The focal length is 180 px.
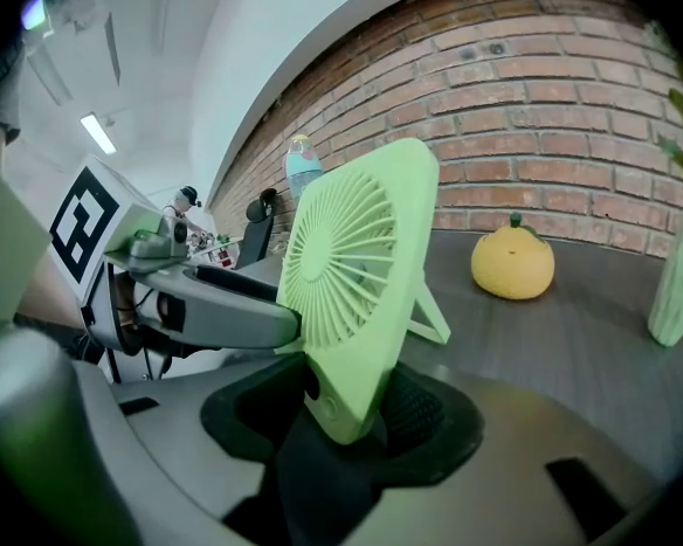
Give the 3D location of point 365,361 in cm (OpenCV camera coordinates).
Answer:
(1.0, 3.8, 7.1)

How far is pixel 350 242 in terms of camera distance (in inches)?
3.64

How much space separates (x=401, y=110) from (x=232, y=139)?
1045mm

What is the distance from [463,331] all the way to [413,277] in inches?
4.85

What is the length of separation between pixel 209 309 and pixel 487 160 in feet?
1.71

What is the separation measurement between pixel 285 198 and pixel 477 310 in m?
0.98

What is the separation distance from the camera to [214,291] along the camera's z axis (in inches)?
3.32

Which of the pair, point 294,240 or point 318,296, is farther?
point 294,240

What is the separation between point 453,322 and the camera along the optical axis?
0.498 ft

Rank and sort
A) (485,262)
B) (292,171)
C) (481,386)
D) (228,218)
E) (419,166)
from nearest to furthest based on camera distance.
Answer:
(419,166)
(481,386)
(485,262)
(292,171)
(228,218)

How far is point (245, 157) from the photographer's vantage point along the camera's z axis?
107.7cm

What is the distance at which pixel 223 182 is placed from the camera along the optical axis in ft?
5.53

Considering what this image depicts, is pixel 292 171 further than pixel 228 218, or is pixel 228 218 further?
pixel 228 218

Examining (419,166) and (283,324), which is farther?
(283,324)

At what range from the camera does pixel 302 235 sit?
12.6 cm

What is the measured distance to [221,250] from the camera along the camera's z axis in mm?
1632

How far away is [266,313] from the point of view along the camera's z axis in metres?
0.09

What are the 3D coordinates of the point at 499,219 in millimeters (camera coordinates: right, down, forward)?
(370, -125, 320)

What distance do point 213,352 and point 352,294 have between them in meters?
0.20

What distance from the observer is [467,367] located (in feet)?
0.35

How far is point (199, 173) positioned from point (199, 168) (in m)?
0.16

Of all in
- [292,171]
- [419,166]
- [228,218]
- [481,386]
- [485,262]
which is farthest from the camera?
[228,218]

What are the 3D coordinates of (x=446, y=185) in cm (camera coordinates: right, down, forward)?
(26.4, -22.1, 37.8)
